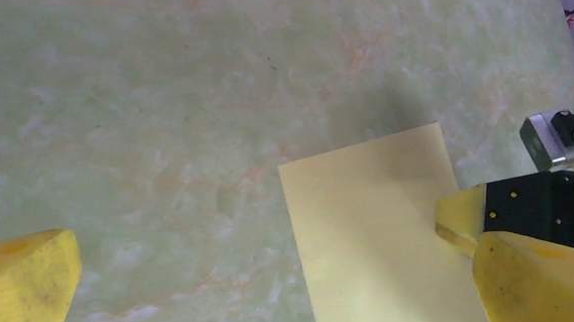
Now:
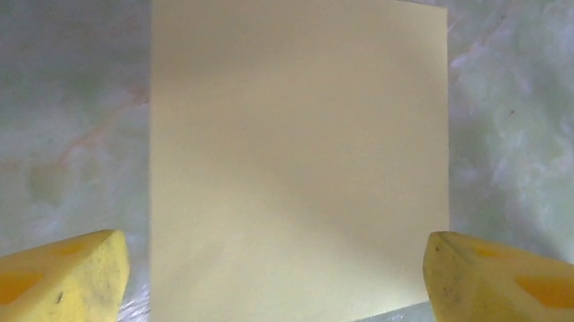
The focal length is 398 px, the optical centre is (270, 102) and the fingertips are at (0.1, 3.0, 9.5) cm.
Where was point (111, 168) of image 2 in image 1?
[263, 196]
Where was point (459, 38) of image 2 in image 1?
[460, 147]
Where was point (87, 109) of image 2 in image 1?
[253, 154]
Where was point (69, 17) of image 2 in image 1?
[249, 93]
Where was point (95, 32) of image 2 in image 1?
[261, 105]
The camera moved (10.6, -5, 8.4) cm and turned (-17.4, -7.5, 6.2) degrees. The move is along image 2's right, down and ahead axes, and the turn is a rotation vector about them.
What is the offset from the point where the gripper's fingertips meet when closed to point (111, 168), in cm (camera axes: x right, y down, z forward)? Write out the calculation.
Same point in image 1: (263, 196)
Lens distortion: small
With the camera's turn undone = (263, 196) rotated by (17.4, 7.5, -6.2) degrees = (319, 71)
Shift in x = 319 - 111 = 208 px
Pixels from centre = 319 - 270 = 49 px
Depth = (focal length · move right - pixels from centre · move ahead) / shift = (398 · 10.6 - 49 · 8.4) / 208 = (4218.8 - 411.6) / 208 = 3807.2 / 208 = 18.3 cm
Right of the camera = (x - centre x) · depth / focal length = (111 - 270) · 18.3 / 398 = -7.3 cm
Down from the camera = (y - centre y) · depth / focal length = (168 - 102) · 18.3 / 398 = 3.0 cm
Offset = (right, down, depth) - fingertips = (-7.3, 3.0, 18.3) - (0.1, 3.0, 9.5) = (-7.4, 0.0, 8.8) cm
Would the fingertips close on that exact spot? no
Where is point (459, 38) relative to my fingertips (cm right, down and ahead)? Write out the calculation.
Same point in image 1: (460, 147)
Lens distortion: small
With the camera's turn undone = (460, 147) rotated by (17.4, 7.5, -6.2) degrees = (531, -2)
Shift in x = 531 - 459 = 72 px
Pixels from centre = 531 - 270 = 261 px
Depth = (focal length · move right - pixels from centre · move ahead) / shift = (398 · 10.6 - 261 · 8.4) / 72 = (4218.8 - 2192.4) / 72 = 2026.4 / 72 = 28.1 cm
Right of the camera = (x - centre x) · depth / focal length = (459 - 270) · 28.1 / 398 = 13.3 cm
Down from the camera = (y - centre y) · depth / focal length = (38 - 102) · 28.1 / 398 = -4.5 cm
Offset = (right, down, depth) - fingertips = (13.3, -4.5, 28.1) - (0.1, 3.0, 9.5) = (13.2, -7.5, 18.6) cm
Would the fingertips close on that exact spot? no
